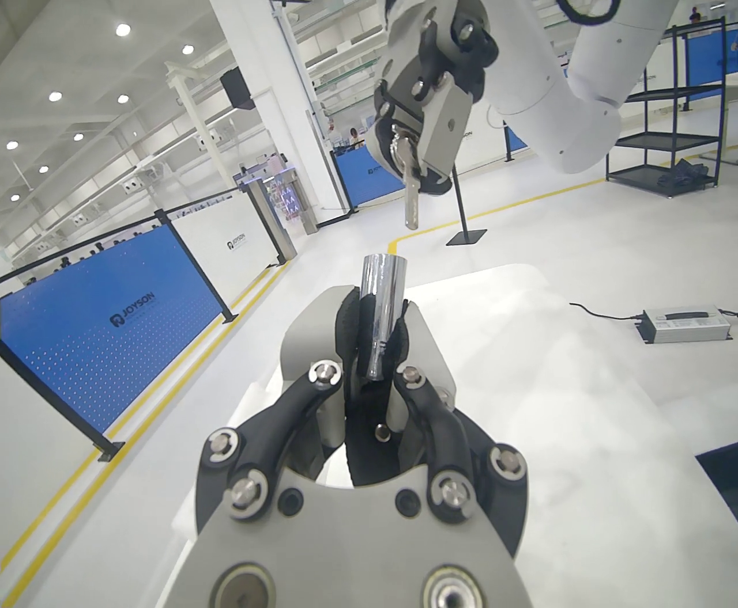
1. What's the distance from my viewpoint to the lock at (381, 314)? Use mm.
around 108mm
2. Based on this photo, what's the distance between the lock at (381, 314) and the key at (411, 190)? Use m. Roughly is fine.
around 0.08m
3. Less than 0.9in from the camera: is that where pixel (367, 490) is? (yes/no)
no
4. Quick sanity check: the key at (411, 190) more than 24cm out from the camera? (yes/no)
no
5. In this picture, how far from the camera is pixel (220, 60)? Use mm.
around 4692mm
